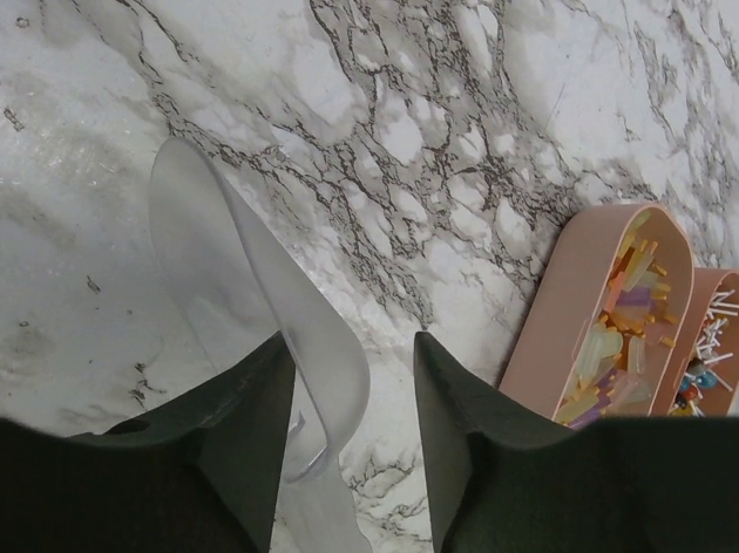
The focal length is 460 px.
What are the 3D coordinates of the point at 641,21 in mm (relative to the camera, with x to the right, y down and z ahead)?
(181, -170, 304)

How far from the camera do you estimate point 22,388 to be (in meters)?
0.147

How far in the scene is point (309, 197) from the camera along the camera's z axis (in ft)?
0.632

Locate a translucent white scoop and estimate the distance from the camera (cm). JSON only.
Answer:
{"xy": [242, 289], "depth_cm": 18.0}

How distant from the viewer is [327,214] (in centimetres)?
19.8

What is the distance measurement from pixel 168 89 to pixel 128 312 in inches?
3.11

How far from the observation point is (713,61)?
1.195 feet

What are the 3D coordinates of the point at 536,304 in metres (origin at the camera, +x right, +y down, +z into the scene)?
(0.098, 0.016, 0.267)

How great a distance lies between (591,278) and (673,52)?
0.211m

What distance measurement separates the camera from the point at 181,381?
17.4 cm

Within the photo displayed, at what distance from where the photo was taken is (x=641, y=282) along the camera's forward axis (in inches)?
11.23

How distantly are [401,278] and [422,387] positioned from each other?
9.8 centimetres

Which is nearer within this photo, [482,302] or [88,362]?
[88,362]

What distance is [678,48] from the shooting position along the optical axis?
1.094ft

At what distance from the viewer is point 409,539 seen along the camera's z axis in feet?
0.813

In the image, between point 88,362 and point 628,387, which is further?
point 628,387

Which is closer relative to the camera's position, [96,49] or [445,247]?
[96,49]

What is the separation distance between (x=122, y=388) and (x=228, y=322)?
43mm
